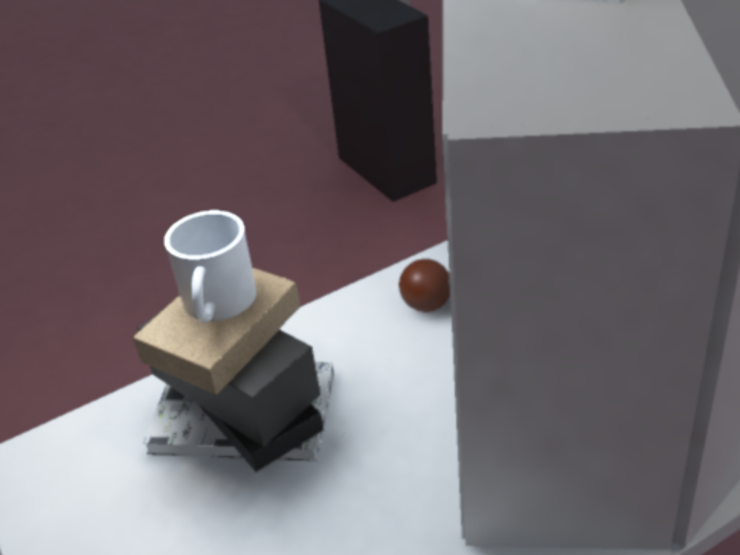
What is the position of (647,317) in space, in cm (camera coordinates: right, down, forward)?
(20.3, 2.9, 67.3)

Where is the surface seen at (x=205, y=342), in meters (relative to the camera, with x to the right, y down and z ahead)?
(-0.162, 0.063, 0.886)

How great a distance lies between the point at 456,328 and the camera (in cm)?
69.3

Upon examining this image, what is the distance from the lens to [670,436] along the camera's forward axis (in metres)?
0.75

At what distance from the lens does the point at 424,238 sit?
2.34 m

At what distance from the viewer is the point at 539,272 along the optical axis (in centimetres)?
65.3

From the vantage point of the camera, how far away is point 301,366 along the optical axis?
92.0cm

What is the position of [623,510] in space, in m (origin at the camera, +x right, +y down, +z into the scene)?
(0.222, 0.204, 0.815)

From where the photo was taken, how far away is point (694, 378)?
0.71 metres

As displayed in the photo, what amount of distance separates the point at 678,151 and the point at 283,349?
0.47 m

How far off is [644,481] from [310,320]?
18.80 inches

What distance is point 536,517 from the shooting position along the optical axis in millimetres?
831

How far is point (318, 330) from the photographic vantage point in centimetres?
111.9

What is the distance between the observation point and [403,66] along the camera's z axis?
2.26 m
